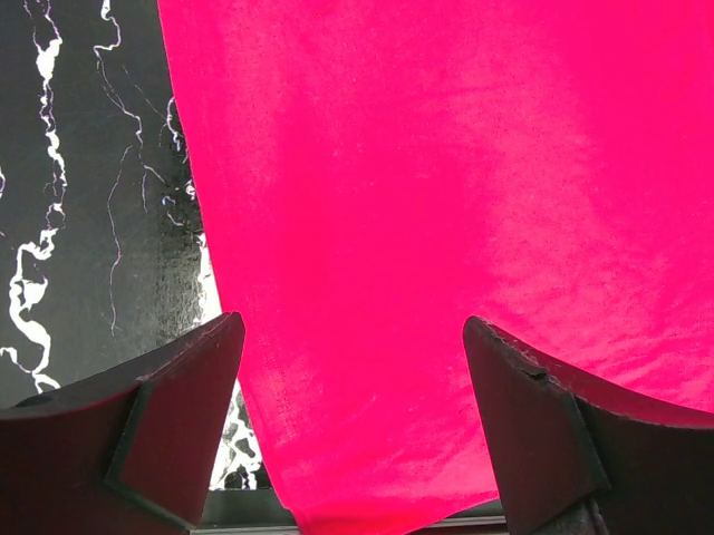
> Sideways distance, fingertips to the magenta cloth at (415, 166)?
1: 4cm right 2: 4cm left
1
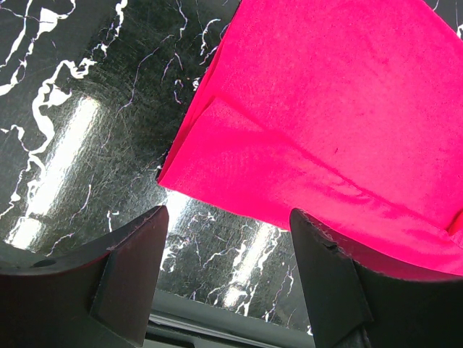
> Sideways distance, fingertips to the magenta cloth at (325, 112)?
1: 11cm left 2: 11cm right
2
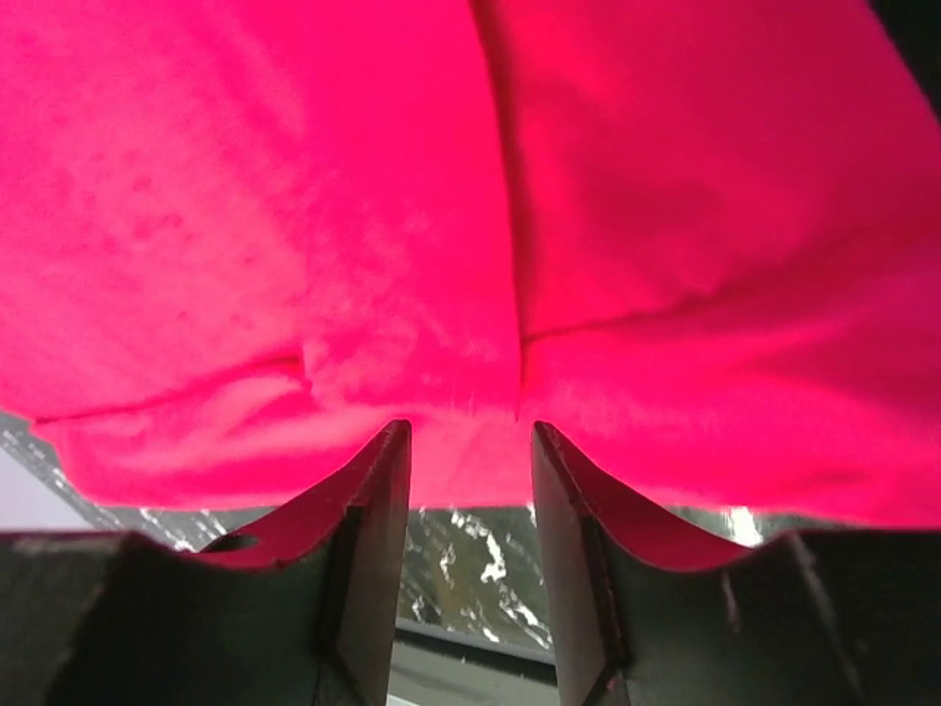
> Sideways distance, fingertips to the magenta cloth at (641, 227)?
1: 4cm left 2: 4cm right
2
